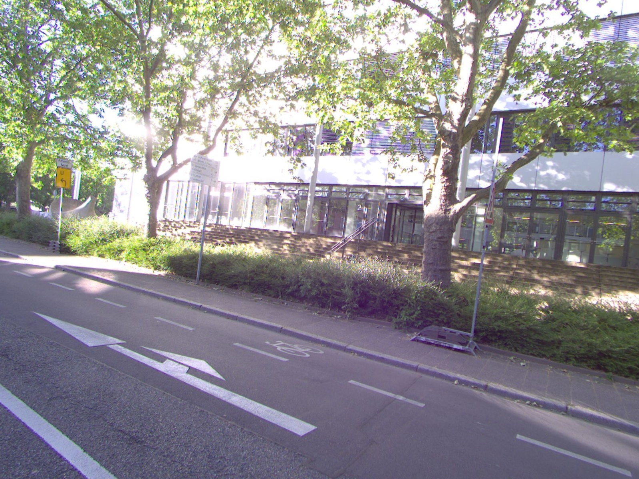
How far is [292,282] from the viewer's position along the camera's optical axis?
9875 mm

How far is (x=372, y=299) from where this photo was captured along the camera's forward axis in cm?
882

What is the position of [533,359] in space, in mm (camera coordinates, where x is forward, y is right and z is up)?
(6963, 3796, -2054)

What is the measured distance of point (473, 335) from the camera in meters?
7.13

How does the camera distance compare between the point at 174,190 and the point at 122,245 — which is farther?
the point at 174,190

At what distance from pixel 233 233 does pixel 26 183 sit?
10091 millimetres

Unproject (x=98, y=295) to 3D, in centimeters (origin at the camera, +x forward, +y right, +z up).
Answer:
(853, -484, -117)

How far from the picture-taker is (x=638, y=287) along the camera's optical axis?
1246 cm

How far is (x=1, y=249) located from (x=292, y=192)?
20213mm

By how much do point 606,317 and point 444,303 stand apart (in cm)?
299

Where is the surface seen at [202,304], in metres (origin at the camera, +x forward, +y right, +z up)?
(8.68, -2.60, -1.40)

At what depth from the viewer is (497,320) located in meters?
7.59

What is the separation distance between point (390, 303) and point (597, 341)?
3.74 m

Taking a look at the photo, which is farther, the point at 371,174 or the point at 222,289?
the point at 371,174

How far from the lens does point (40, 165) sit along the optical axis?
2072 centimetres

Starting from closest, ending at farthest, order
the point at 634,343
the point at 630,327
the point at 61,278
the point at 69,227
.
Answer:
the point at 634,343
the point at 630,327
the point at 61,278
the point at 69,227

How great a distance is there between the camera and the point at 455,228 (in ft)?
28.5

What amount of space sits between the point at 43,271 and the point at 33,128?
1183 centimetres

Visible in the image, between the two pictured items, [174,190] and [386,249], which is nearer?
[386,249]

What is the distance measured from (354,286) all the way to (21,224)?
16.9 metres

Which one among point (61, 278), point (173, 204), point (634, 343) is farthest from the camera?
point (173, 204)

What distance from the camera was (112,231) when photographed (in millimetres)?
15162

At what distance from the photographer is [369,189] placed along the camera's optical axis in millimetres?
23421
